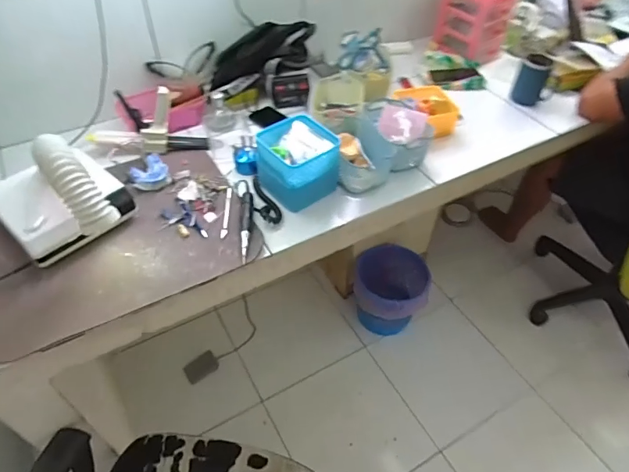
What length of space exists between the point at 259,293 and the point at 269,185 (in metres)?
0.856

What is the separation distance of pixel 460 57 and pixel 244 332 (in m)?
1.145

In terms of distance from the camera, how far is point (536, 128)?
113.1cm

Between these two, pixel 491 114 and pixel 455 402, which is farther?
pixel 455 402

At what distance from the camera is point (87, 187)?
71.9 centimetres

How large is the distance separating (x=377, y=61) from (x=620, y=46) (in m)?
0.861

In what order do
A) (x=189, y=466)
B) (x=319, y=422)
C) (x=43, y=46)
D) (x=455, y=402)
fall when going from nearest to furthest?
(x=189, y=466)
(x=43, y=46)
(x=319, y=422)
(x=455, y=402)

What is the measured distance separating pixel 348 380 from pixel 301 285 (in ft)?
1.409

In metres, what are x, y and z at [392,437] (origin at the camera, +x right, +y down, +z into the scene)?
(0.235, 0.606, 1.333)

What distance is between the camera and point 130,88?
1.027m

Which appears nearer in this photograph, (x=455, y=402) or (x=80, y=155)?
(x=80, y=155)

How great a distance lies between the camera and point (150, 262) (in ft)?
2.625

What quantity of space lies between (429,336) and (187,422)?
2.884 feet

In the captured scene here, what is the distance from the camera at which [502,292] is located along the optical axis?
5.729 feet

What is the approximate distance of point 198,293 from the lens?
78.6 centimetres

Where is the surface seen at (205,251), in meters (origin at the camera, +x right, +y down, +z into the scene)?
(-0.200, 0.028, 0.814)

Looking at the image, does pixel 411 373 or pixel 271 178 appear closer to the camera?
pixel 271 178

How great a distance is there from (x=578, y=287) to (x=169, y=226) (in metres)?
1.493

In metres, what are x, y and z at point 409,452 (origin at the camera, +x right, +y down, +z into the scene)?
(0.285, 0.648, 1.322)

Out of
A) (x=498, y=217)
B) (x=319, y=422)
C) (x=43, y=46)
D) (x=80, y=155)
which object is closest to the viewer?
(x=80, y=155)

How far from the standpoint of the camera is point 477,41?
4.273 feet

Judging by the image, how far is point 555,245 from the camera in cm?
171.3

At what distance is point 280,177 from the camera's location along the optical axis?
2.797 feet
